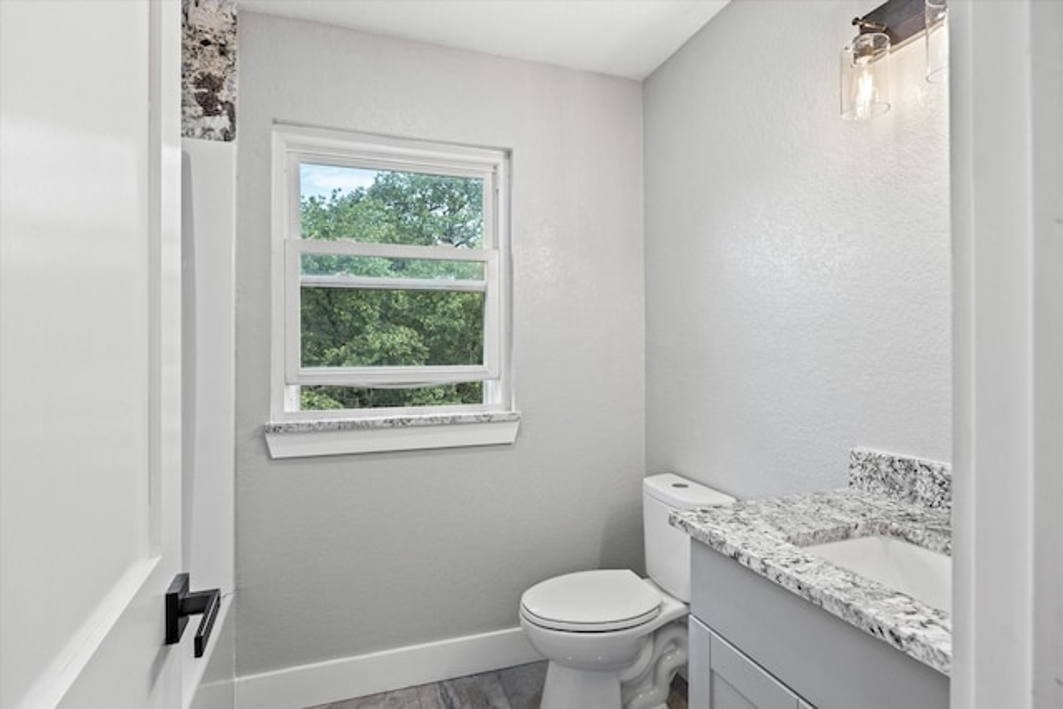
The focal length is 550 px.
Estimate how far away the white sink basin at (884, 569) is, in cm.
108.1
